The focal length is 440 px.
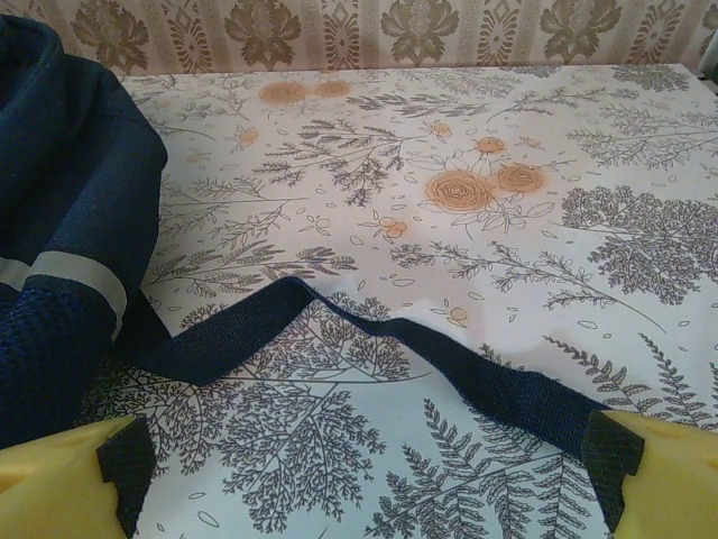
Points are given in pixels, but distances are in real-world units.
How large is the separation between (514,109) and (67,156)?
0.29 metres

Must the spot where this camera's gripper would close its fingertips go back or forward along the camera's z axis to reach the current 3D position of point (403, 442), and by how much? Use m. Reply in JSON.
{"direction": "forward", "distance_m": 0.075}

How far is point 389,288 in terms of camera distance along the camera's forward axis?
0.719ft

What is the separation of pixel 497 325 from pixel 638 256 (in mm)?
92

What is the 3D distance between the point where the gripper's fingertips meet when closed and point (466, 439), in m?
0.09

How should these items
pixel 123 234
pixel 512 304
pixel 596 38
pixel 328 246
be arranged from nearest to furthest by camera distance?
pixel 123 234
pixel 512 304
pixel 328 246
pixel 596 38

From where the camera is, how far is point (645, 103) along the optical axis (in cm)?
33.1

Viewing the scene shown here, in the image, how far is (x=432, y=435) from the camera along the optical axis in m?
0.17

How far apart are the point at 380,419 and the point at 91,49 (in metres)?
0.44

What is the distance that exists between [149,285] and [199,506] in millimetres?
116

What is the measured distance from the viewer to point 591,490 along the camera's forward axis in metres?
0.15

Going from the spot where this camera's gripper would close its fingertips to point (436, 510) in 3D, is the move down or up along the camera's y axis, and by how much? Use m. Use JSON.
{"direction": "down", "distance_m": 0.049}

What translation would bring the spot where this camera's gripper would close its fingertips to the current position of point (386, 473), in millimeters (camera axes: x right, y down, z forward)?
(8, 40, 68)

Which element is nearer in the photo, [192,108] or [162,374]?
[162,374]

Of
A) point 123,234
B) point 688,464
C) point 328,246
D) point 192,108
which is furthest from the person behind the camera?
point 192,108

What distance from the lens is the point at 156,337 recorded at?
0.20 metres

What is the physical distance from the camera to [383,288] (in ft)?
0.72

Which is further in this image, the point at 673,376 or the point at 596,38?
the point at 596,38

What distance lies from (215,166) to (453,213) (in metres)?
0.16

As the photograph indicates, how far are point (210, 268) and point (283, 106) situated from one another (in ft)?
0.56

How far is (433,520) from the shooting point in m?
0.15

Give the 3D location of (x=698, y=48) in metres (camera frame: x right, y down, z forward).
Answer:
(0.311, -0.203, 0.401)

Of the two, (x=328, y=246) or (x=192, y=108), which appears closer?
(x=328, y=246)

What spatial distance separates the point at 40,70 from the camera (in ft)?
0.61

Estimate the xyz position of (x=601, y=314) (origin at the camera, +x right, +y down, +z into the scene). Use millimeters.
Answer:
(112, 21, 204)

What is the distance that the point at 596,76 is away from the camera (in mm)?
363

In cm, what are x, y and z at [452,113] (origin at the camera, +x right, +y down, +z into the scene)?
(6.8, -11.7, 32.9)
